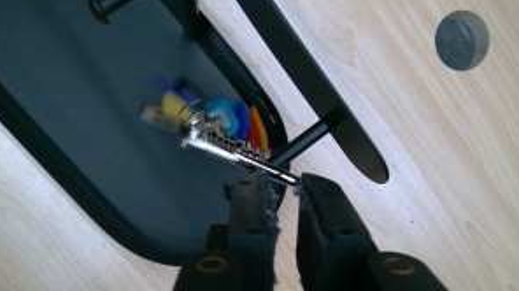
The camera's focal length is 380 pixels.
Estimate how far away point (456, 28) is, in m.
0.33
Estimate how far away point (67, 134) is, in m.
0.29
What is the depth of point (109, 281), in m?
0.31
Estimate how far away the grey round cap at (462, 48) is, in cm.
32.8
